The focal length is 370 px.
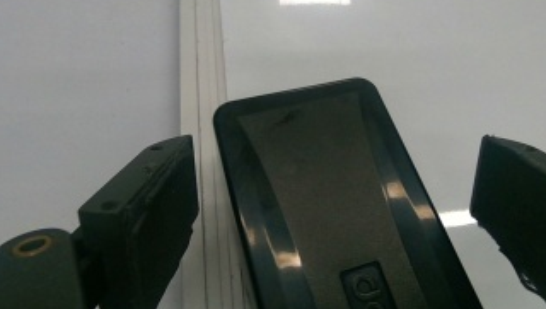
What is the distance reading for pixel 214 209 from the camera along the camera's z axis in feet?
0.399

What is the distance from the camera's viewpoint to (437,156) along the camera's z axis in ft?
0.454

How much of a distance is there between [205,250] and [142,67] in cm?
8.7

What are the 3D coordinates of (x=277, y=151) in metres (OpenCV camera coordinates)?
(0.001, -0.001, 0.098)

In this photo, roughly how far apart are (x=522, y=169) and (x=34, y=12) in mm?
201

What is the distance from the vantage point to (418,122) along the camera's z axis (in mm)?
145

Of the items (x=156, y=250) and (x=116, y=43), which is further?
(x=116, y=43)

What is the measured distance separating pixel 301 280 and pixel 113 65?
126 mm

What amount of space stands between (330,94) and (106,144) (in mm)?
88

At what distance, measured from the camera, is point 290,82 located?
0.495 ft

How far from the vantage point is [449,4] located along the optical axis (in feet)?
0.570

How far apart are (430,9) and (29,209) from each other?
0.610 feet

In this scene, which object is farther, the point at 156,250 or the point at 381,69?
the point at 381,69

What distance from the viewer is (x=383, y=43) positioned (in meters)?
0.162

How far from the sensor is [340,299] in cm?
8.2

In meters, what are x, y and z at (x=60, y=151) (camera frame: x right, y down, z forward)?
(-0.078, -0.001, 0.142)

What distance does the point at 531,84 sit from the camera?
0.154 metres

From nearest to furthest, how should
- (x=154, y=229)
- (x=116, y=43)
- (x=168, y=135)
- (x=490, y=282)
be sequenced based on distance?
(x=154, y=229), (x=490, y=282), (x=168, y=135), (x=116, y=43)

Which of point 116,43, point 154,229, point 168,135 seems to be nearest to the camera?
point 154,229

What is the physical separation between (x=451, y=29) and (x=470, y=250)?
4.01 inches

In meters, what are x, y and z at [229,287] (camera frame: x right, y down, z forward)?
(-0.013, 0.039, 0.111)

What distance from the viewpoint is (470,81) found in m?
0.154

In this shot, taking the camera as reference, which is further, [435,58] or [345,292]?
[435,58]
